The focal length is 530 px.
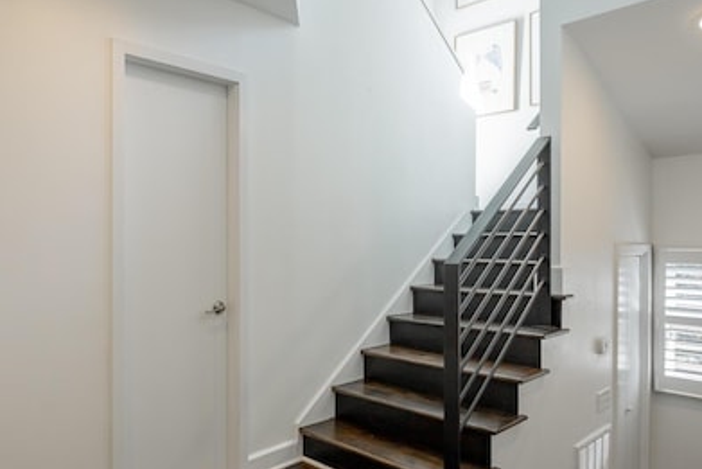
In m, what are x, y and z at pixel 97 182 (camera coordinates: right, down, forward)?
(-1.04, -0.21, 2.13)

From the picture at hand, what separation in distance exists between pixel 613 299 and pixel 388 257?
4.78ft

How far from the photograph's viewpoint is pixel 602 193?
343 cm

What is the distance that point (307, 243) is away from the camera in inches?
118

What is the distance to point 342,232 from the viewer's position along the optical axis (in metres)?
3.22

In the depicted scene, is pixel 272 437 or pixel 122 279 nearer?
pixel 122 279

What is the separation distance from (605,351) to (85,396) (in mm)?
3015

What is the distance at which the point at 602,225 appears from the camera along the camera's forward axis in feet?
11.2

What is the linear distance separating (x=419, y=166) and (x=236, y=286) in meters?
1.77

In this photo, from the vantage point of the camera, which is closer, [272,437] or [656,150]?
[272,437]

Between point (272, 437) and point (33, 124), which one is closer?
point (33, 124)

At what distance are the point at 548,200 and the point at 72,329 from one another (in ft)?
8.05

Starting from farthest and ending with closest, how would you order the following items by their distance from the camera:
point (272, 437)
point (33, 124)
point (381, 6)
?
1. point (381, 6)
2. point (272, 437)
3. point (33, 124)

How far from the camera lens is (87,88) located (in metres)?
2.10

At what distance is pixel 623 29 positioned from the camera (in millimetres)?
2926

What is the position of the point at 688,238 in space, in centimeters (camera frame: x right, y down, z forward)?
(247, 4, 413)

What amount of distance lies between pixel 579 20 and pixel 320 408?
8.20 ft

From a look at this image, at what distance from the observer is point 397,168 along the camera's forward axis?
3.65m

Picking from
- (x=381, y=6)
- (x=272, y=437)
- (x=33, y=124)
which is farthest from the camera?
(x=381, y=6)

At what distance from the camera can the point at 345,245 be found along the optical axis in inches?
127

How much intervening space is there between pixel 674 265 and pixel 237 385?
3.39m

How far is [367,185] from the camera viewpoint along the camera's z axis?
340cm

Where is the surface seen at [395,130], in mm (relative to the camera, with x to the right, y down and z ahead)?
(287, -688, 3652)
